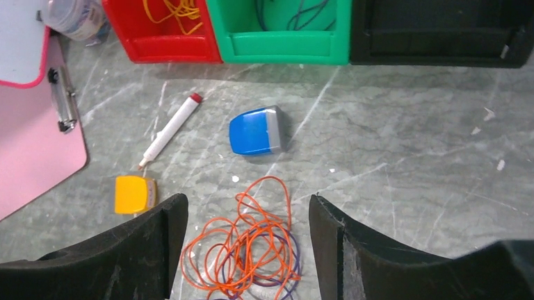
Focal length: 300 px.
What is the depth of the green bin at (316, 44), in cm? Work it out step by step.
True size ≈ 11.9 cm
Edge pixels: (215, 32), (350, 32)
Size in the image = 350 - 215 = 135 px
Distance = focal length × true size / size in the image = 300 × 11.9 / 135 = 26.4 cm
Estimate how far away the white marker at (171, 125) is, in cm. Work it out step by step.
True size ≈ 11.0 cm
Edge pixels: (138, 167), (198, 94)
Size in the image = √((198 - 138)² + (167 - 94)²) = 94 px
Distance = focal length × true size / size in the image = 300 × 11.0 / 94 = 35.1 cm
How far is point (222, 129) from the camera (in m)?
0.32
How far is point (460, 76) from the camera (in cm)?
24.9
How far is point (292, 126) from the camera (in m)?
0.30
